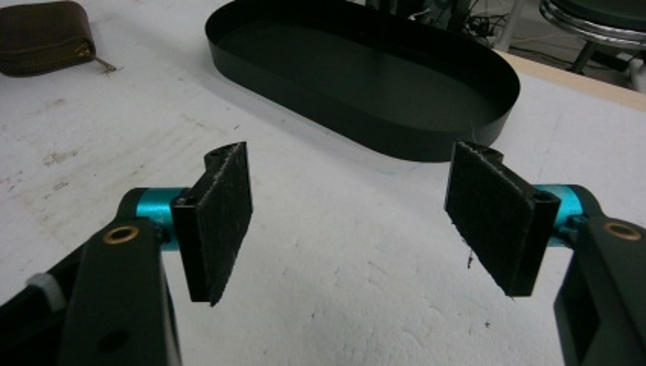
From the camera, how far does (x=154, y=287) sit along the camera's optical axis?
0.189ft

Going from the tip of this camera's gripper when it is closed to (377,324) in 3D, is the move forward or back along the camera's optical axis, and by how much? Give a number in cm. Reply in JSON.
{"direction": "forward", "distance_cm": 5.1}

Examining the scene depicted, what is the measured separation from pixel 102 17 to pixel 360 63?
0.320m

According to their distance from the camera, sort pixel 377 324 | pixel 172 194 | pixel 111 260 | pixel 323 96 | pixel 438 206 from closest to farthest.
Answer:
1. pixel 111 260
2. pixel 172 194
3. pixel 377 324
4. pixel 438 206
5. pixel 323 96

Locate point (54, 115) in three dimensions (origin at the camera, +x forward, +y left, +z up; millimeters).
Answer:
(270, 221, 56)

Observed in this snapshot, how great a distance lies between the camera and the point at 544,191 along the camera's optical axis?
79 mm

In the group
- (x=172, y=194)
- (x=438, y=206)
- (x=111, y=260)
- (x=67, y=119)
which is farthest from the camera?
(x=67, y=119)

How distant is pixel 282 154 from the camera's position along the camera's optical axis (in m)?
0.242

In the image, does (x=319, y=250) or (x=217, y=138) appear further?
(x=217, y=138)

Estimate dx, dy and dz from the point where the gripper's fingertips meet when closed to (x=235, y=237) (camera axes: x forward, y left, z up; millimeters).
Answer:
(-13, 35, -10)

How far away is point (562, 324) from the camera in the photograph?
0.234 feet

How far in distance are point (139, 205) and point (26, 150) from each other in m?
0.237

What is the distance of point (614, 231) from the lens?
6.8 cm

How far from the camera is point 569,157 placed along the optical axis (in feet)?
0.803

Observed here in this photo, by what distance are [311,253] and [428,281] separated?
66 mm

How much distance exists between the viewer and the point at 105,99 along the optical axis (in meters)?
0.285

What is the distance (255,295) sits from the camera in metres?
0.172

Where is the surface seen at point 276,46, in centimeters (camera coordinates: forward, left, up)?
(35.2, 4.9, 14.5)

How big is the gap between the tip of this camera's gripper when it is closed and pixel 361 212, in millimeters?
99

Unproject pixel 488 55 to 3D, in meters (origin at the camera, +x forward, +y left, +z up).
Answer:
(0.289, -0.146, 0.111)

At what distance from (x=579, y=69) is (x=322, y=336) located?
111.0 centimetres

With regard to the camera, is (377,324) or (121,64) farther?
(121,64)

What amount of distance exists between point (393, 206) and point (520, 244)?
13.5 centimetres

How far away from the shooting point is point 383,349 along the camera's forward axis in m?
0.156

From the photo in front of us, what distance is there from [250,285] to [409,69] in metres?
0.254

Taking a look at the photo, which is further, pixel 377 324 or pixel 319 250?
pixel 319 250

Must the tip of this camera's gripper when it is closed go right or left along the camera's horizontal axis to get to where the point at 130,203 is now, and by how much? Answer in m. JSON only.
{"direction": "left", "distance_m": 0.057}
